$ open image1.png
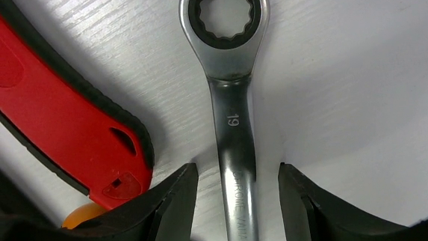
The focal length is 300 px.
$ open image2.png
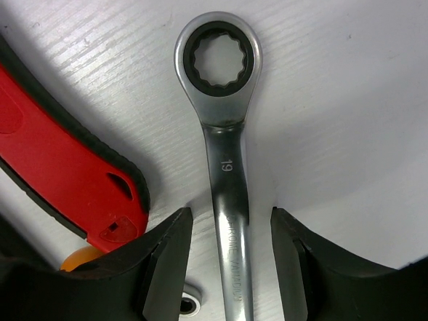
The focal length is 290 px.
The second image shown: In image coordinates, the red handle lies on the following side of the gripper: left.
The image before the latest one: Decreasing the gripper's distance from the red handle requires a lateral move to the left.
